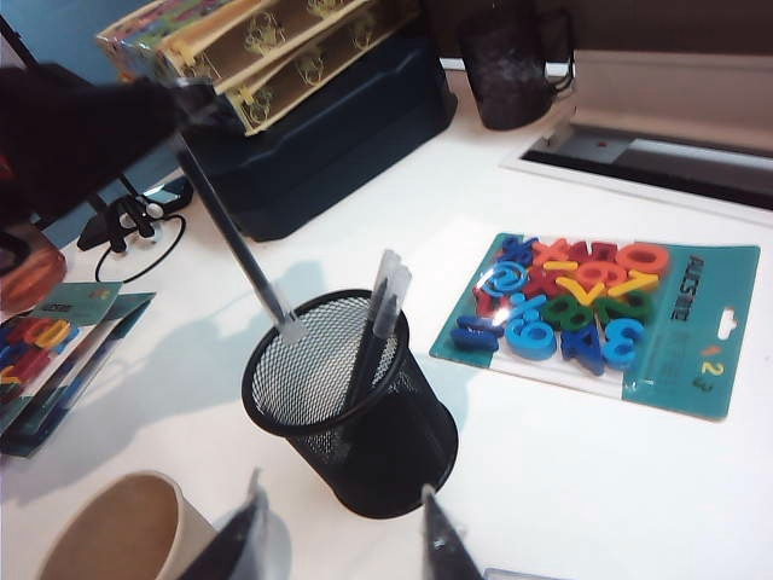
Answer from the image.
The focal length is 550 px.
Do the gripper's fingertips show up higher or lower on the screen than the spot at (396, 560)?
In the picture, the gripper's fingertips appear higher than the spot at (396, 560).
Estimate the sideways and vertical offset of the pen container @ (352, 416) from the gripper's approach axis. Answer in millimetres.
Shift 12 mm to the left and 93 mm down.
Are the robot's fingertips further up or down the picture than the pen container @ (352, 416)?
The robot's fingertips are further down in the picture.
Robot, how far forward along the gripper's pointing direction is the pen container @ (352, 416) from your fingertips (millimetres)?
Around 115 mm to go.
